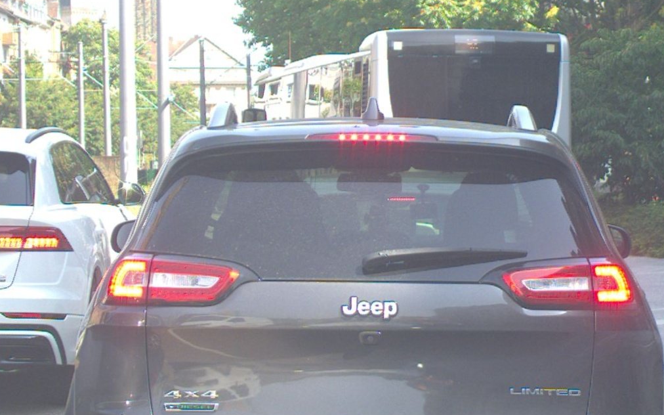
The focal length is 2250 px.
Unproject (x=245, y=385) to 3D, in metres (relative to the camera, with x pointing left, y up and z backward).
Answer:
(0.24, -0.49, -6.24)

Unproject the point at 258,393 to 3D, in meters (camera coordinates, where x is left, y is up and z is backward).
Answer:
(0.20, -0.51, -6.26)

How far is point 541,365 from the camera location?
6262mm

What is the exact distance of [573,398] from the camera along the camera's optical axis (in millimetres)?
6224

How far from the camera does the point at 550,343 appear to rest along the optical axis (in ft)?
20.4

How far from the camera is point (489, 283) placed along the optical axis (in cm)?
624

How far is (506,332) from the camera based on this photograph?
20.3ft

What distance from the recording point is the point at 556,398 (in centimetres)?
621

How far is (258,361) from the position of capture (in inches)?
244

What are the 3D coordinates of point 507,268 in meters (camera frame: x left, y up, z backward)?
(-0.49, -0.17, -6.25)

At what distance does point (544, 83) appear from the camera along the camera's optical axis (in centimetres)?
2703

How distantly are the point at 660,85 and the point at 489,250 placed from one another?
95.0ft

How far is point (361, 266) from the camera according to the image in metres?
6.27
